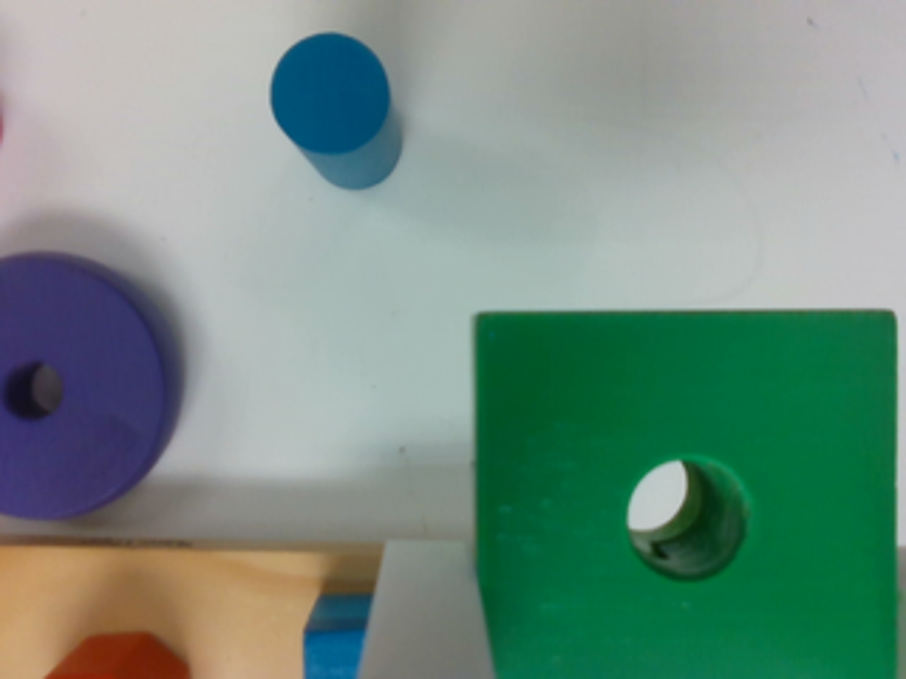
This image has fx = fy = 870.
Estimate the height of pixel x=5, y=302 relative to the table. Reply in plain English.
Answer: Its height is 0.7 in.
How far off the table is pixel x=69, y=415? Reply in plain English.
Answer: It's 0.7 in up.
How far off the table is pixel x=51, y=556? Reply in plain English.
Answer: It's 0.7 in up.
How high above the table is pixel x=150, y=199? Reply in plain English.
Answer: It's 0.0 in up.
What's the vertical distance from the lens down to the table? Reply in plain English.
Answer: The camera is at 10.7 in.
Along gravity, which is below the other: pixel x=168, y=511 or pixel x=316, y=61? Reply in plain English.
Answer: It's pixel x=168, y=511.
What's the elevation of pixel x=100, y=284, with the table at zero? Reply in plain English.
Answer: It's 0.7 in up.
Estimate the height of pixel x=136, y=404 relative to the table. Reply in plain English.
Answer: It's 0.7 in up.
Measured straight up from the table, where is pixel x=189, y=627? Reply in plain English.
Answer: It's 0.7 in up.
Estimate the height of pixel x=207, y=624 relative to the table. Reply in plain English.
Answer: Its height is 0.7 in.
